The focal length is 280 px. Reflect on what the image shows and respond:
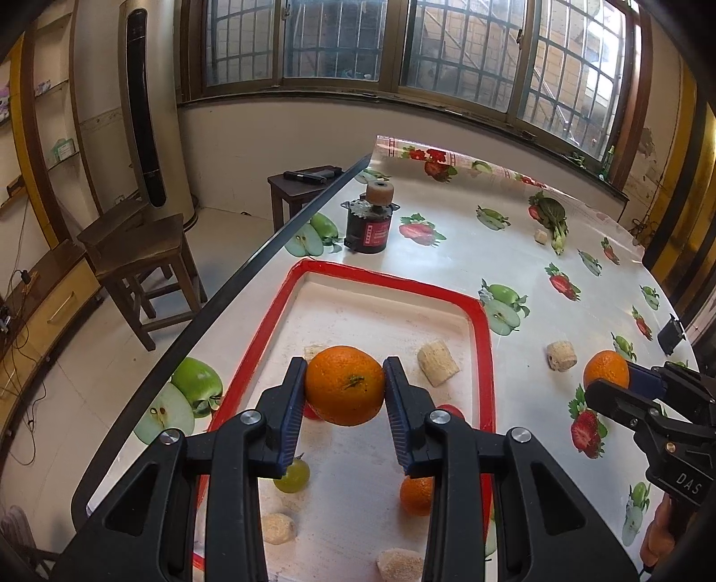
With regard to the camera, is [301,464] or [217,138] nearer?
[301,464]

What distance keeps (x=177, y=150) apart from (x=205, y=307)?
171.1cm

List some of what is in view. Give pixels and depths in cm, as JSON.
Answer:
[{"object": "red-rimmed tray", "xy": [385, 280], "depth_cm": 28.6}]

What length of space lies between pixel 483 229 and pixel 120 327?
155.7 cm

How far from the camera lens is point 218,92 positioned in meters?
1.315

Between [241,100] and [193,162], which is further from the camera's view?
[193,162]

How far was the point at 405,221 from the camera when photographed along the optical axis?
432mm

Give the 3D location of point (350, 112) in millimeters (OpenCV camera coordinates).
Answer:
(29, -896, 1151)

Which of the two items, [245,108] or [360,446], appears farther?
[245,108]

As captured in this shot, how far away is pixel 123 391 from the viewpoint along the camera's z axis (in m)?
0.850

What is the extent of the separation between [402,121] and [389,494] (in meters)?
1.371

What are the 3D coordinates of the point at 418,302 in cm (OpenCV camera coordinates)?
(8.0, 0.9, 29.1)

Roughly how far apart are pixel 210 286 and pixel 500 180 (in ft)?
4.453

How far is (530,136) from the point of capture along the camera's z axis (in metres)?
0.891

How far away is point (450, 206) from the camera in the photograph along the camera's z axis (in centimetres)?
49.0

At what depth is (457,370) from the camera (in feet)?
0.721

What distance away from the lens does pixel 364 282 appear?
0.963 ft

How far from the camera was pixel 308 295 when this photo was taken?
294 millimetres
